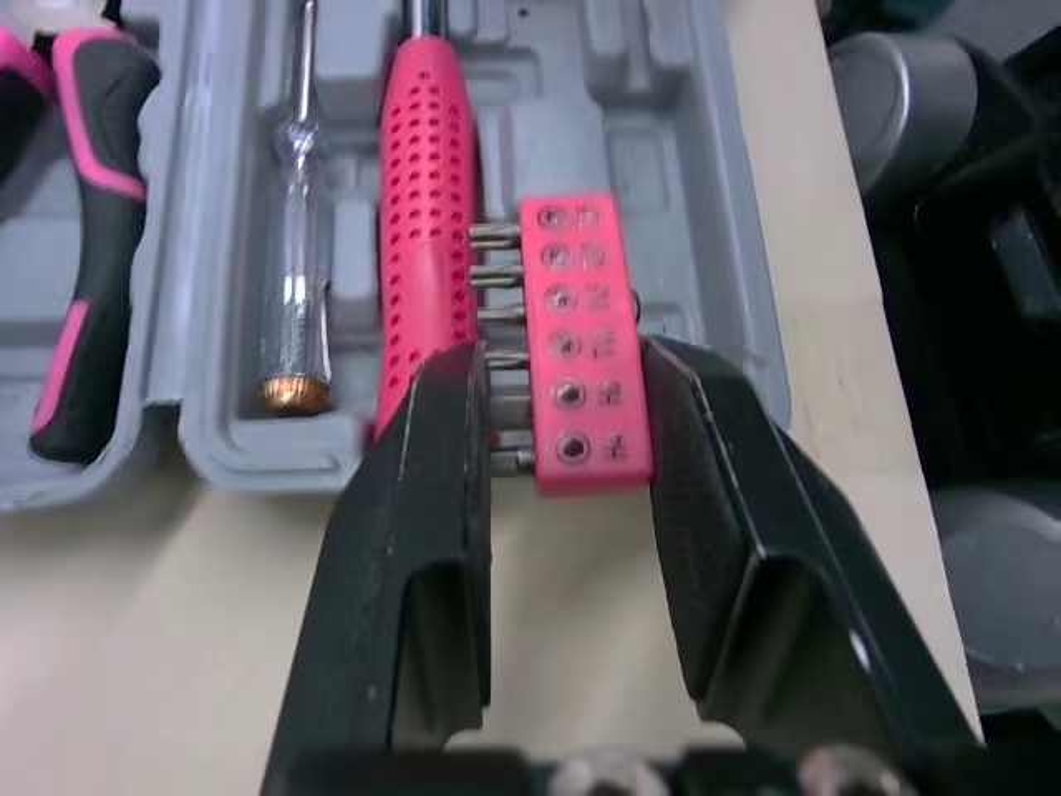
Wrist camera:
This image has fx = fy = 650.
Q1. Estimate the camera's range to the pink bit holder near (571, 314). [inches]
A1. 3.7 inches

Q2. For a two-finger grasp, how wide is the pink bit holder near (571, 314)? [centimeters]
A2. 1.6 centimeters

